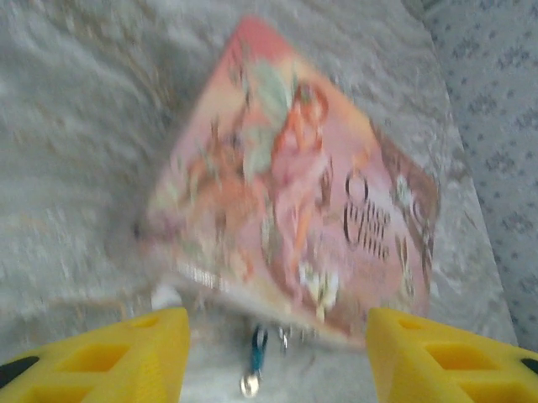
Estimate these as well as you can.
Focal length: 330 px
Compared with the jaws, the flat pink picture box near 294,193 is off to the right.
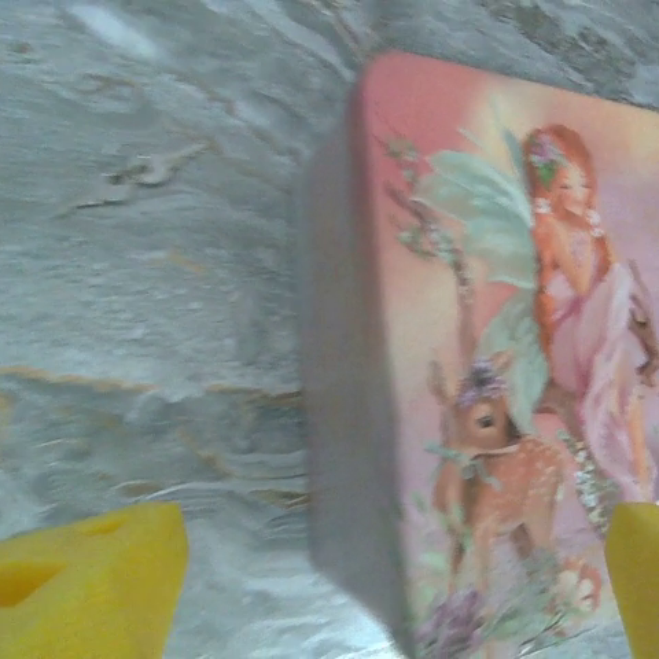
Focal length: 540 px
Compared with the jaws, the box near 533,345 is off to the right.
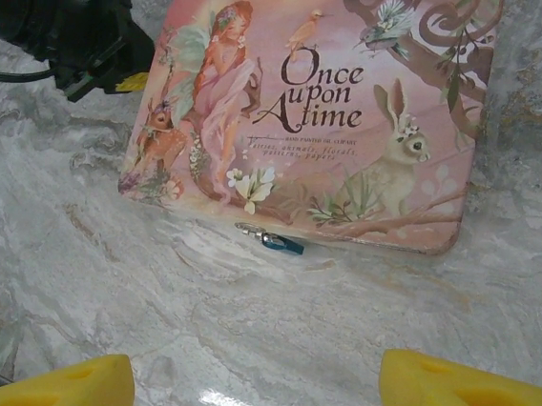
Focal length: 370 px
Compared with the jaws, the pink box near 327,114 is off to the right.
